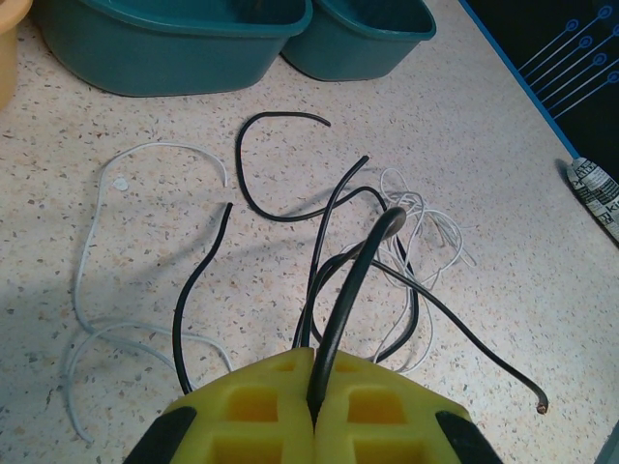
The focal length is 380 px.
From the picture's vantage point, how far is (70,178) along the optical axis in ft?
0.607

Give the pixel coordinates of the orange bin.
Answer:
(6, 39)

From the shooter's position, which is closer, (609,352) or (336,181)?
(336,181)

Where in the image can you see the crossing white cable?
(423, 205)

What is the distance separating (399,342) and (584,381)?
205mm

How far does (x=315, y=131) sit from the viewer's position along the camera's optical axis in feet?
0.974

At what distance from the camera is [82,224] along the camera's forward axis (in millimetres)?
178

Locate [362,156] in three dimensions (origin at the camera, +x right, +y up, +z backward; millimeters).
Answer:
(44, 62, -312)

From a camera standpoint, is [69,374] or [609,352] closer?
[69,374]

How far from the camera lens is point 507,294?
0.323m

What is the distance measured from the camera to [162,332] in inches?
6.80

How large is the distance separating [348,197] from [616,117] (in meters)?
0.569

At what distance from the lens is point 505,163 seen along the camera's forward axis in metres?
0.446

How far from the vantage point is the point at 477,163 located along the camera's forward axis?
409 mm

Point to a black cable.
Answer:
[343, 300]

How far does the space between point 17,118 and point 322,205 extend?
0.177 meters

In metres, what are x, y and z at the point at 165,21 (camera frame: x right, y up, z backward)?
(-0.067, 0.098, -0.175)

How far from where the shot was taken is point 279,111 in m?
0.285

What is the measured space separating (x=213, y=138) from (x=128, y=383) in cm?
15.1

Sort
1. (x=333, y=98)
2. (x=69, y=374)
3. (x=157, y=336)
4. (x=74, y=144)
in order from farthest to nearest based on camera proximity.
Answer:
(x=333, y=98) → (x=74, y=144) → (x=157, y=336) → (x=69, y=374)
